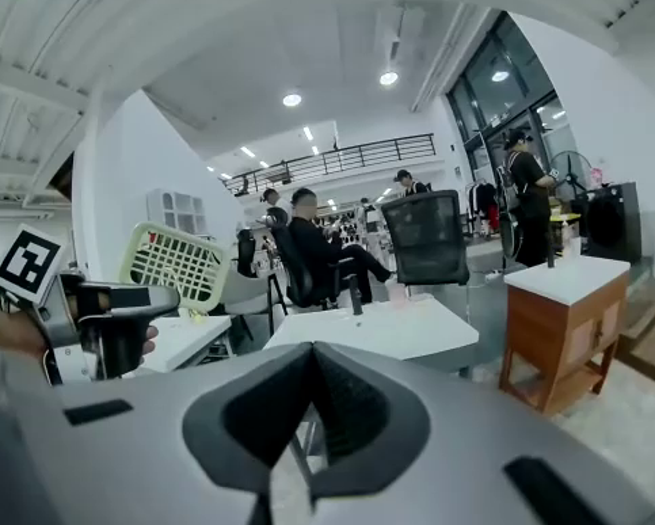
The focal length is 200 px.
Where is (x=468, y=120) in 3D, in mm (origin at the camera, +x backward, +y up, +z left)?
(-4214, 3735, -3905)

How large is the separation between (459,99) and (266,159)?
21.933ft

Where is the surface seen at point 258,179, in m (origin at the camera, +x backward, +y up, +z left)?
(-6.738, 2.968, 2.479)

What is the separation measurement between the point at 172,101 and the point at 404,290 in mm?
7518

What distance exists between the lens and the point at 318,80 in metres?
4.68

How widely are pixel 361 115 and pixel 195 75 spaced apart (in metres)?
5.18

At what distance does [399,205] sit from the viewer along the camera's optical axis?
4.042 feet

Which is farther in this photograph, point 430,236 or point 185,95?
point 185,95

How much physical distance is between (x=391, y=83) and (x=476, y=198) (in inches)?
165.12

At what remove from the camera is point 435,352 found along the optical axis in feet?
1.78

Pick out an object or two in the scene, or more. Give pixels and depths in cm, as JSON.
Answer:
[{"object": "soap dish", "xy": [174, 262], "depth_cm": 22.0}]

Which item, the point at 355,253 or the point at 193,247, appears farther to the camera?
the point at 355,253

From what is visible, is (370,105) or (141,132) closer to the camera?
(141,132)

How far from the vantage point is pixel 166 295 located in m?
0.18

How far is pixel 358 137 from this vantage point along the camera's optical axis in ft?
19.97

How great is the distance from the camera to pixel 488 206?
4.50 m

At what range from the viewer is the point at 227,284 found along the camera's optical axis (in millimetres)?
1251

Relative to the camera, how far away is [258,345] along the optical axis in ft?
5.68
